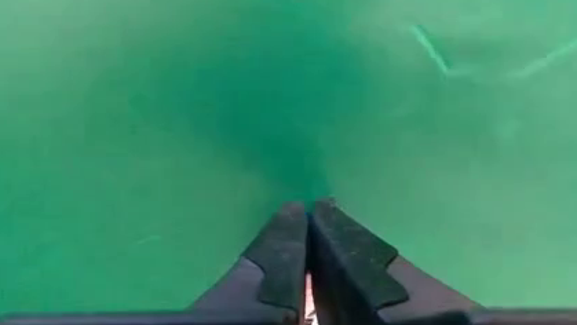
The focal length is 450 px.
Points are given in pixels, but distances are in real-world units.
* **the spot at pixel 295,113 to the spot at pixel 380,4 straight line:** 3.4 cm
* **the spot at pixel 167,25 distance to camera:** 10.5 cm
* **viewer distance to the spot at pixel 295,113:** 11.6 cm
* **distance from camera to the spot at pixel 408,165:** 12.4 cm
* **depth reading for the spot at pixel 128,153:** 11.9 cm
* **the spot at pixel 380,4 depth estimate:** 10.5 cm
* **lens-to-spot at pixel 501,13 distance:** 10.7 cm
